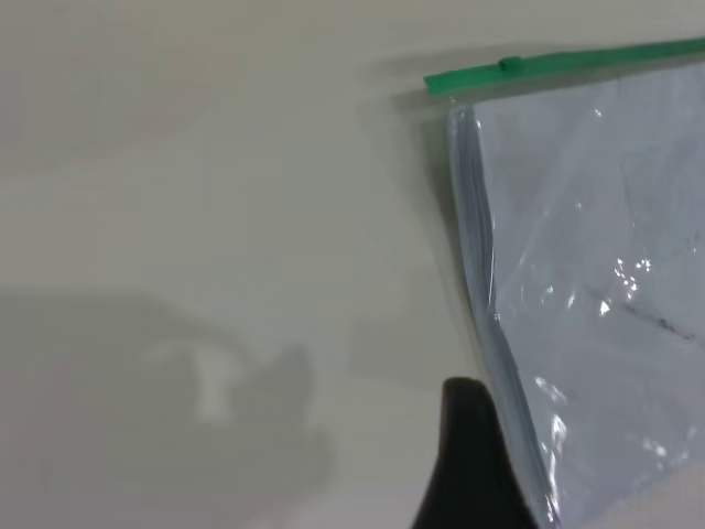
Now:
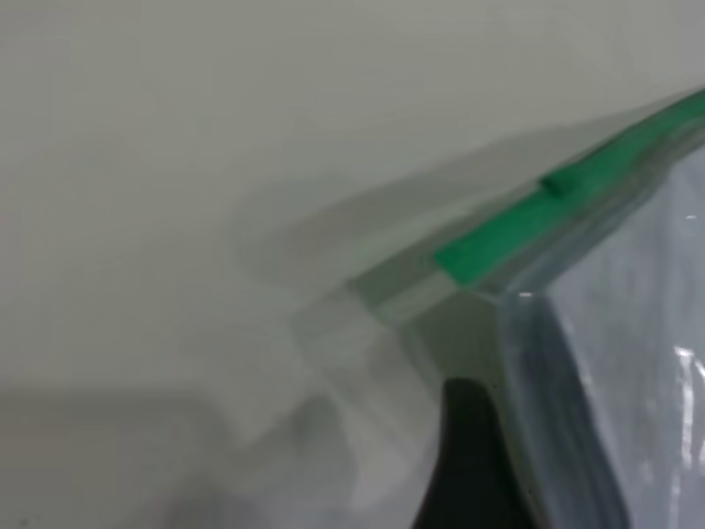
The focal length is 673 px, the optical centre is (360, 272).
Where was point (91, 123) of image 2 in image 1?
[284, 14]
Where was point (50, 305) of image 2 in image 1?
[255, 92]
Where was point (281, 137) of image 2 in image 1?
[373, 35]
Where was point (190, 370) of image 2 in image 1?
[308, 135]
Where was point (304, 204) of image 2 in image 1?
[378, 72]
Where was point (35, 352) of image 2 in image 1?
[247, 109]
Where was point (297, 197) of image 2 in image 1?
[376, 68]
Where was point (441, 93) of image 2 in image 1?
[473, 26]
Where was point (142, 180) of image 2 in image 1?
[302, 44]
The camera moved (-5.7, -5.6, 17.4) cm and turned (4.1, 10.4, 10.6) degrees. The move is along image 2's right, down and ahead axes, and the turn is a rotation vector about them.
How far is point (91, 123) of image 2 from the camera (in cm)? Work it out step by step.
Same point in image 1: (284, 14)
Lens distortion: small
Corrected for the turn = (284, 14) rotated by (-4.1, -10.4, -10.6) degrees = (117, 88)
Parallax in y = 88 - 123 = -35 px
Pixels from centre = 88 - 272 = -184 px
Depth = (focal length × move down - pixels from centre × move ahead) / parallax = (673 × (-5.6) - (-184) × 17.4) / (-35) = (-3768.8 - (-3201.6)) / (-35) = -567.2 / (-35) = 16.2 cm
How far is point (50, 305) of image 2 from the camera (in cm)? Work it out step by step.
Same point in image 1: (255, 92)
Lens distortion: small
Corrected for the turn = (255, 92) rotated by (-4.1, -10.4, -10.6) degrees = (99, 169)
Parallax in y = 169 - 305 = -136 px
Pixels from centre = 169 - 272 = -103 px
Depth = (focal length × move down - pixels from centre × move ahead) / parallax = (673 × (-5.6) - (-103) × 17.4) / (-136) = (-3768.8 - (-1792.2)) / (-136) = -1976.6 / (-136) = 14.5 cm
